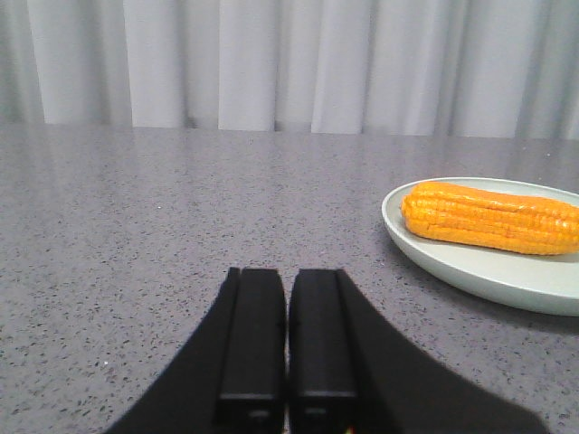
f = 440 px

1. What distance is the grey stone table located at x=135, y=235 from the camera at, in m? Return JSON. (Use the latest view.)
{"value_m": 0.355}
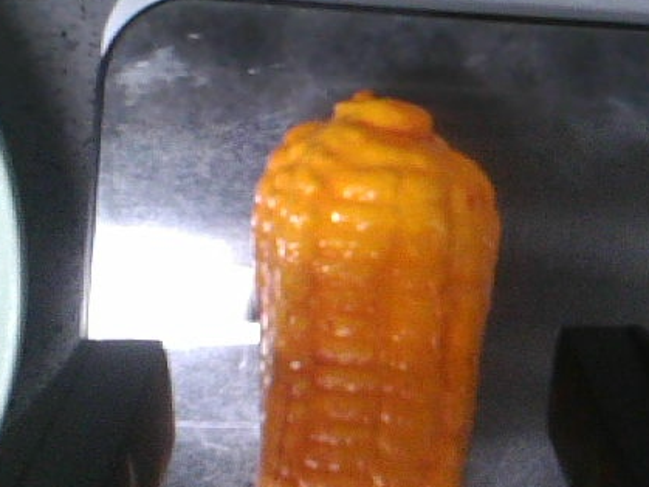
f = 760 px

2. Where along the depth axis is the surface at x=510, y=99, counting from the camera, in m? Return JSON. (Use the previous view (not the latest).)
{"value_m": 0.685}
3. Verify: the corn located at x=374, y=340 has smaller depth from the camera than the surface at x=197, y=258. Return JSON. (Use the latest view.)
{"value": true}
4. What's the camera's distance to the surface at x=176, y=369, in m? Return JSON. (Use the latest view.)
{"value_m": 0.170}
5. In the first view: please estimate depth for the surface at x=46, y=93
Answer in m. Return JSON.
{"value_m": 0.691}
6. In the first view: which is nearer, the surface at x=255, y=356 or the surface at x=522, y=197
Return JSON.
{"value": "surface at x=255, y=356"}
